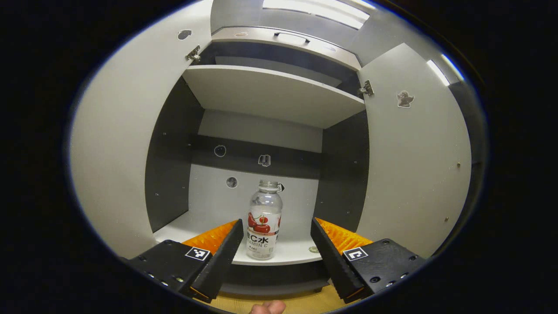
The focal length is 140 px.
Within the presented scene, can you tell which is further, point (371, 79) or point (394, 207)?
point (371, 79)

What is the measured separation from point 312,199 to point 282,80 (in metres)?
0.449

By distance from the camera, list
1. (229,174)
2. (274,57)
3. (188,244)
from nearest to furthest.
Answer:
(188,244)
(274,57)
(229,174)

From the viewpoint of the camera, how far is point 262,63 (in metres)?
0.336

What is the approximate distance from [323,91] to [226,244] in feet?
1.131

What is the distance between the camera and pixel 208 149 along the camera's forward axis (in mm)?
418

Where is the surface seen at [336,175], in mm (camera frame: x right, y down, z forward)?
(163, 55, 398)

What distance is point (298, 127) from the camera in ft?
1.620

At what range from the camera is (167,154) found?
237 millimetres

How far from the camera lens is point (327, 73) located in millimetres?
355

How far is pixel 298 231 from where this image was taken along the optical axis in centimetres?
40.6

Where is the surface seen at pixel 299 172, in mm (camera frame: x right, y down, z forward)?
(59, 52, 488)

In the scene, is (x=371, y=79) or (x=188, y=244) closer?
(x=188, y=244)

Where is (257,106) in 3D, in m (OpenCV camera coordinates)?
(-0.072, -0.179, 0.390)

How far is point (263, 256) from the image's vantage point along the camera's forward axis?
0.698 ft

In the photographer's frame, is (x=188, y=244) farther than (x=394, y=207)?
No

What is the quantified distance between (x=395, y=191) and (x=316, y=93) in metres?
0.288

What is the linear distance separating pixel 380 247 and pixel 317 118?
1.423ft

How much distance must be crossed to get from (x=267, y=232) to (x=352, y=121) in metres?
0.376

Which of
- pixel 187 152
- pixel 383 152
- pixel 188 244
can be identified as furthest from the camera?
pixel 187 152

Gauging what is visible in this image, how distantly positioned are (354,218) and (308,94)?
353 millimetres

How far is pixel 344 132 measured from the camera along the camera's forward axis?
0.390 meters

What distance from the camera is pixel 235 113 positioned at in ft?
1.445
